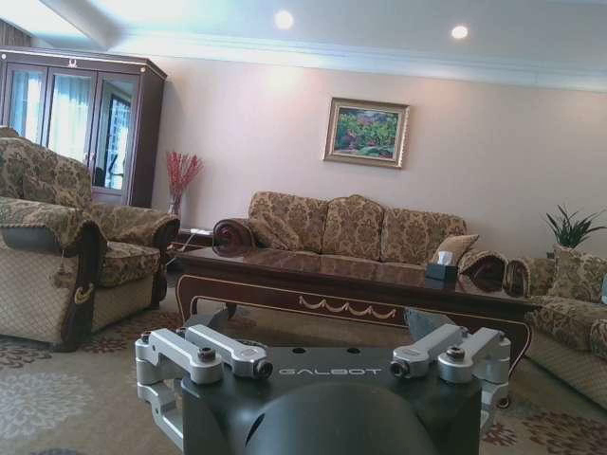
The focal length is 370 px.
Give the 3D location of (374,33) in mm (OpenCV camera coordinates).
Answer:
(702, -1840, 3449)

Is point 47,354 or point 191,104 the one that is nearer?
point 47,354

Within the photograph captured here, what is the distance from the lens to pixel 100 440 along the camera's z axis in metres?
1.138

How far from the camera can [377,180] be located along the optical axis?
12.393 ft

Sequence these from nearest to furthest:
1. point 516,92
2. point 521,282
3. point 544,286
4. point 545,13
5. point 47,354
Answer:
point 47,354, point 544,286, point 521,282, point 545,13, point 516,92

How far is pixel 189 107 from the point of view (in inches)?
155.63

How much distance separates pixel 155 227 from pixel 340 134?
2.174 m

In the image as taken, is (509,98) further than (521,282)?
Yes

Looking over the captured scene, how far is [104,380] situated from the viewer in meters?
1.505

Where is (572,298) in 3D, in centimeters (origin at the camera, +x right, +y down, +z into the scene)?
(167.8, 41.8, 225.6)

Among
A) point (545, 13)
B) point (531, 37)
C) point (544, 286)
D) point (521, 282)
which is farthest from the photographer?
point (531, 37)

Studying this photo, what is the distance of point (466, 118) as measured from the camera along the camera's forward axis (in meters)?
3.681

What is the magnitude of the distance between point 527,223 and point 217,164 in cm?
319.3

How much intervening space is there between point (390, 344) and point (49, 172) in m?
2.394

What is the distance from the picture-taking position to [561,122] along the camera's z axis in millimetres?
3597

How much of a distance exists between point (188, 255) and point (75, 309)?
56.4cm

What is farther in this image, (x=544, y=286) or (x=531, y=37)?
(x=531, y=37)

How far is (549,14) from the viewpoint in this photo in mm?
2837

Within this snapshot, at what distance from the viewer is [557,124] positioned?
360.1cm

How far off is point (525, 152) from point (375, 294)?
2880 mm

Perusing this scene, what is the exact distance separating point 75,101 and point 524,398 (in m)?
4.371

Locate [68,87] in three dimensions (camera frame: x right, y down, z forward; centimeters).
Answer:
(-229.1, -142.1, 366.2)

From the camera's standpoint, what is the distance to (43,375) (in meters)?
1.476
